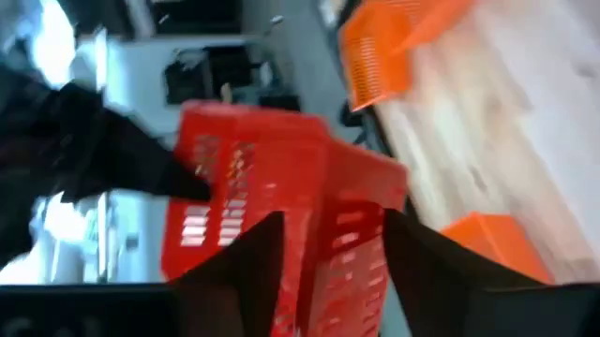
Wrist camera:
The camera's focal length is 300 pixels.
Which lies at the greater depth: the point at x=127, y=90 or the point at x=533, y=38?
The point at x=127, y=90.
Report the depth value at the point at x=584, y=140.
27.3 cm.
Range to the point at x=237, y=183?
19.9 cm.
